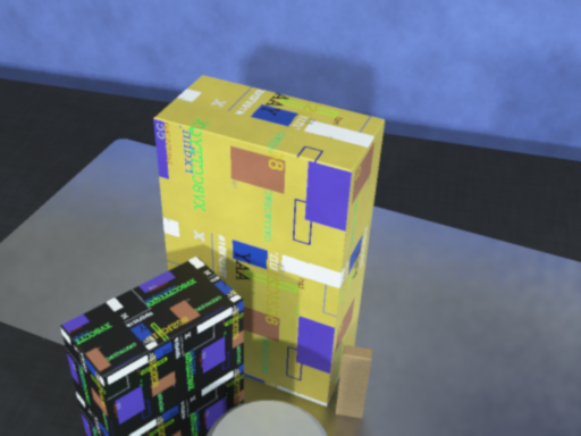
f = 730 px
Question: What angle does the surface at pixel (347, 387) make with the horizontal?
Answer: 90°

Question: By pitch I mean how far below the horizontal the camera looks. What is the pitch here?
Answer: 39°

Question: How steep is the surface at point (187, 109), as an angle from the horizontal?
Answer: 0°

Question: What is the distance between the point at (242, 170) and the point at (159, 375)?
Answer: 5.3 inches

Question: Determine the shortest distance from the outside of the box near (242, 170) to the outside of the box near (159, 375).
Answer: 1.0 inches

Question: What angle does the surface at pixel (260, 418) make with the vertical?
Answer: 90°

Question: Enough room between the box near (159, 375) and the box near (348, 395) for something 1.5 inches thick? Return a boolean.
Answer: True

